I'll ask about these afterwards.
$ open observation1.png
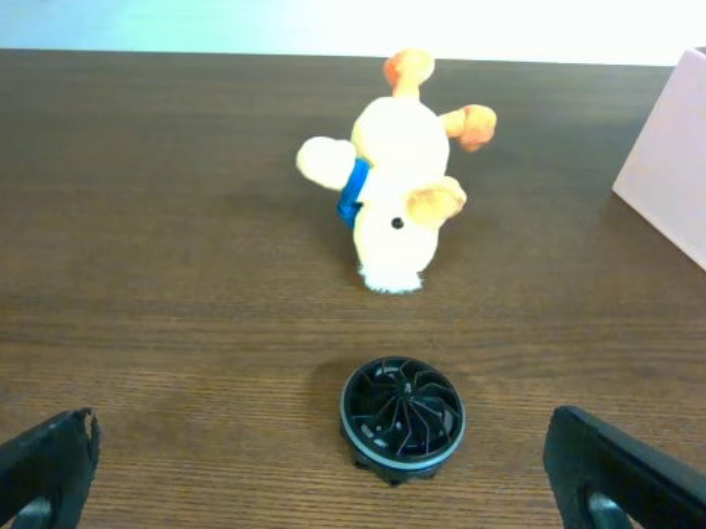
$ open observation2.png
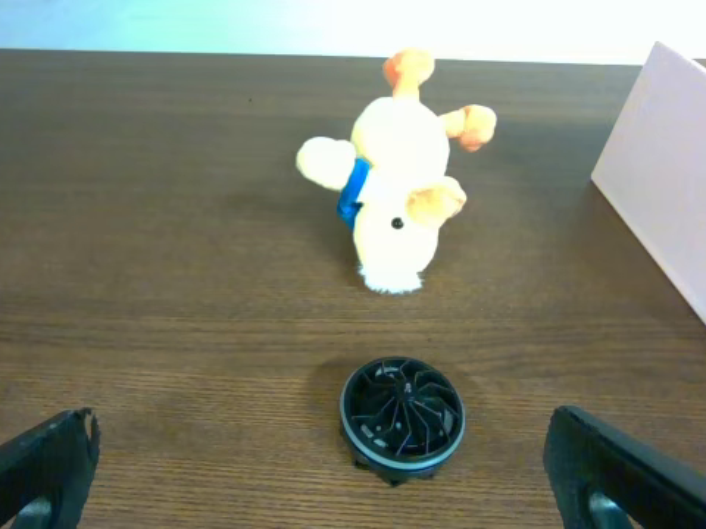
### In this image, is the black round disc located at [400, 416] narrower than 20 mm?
No

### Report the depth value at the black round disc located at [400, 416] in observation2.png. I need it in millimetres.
The black round disc located at [400, 416] in observation2.png sits about 195 mm away.

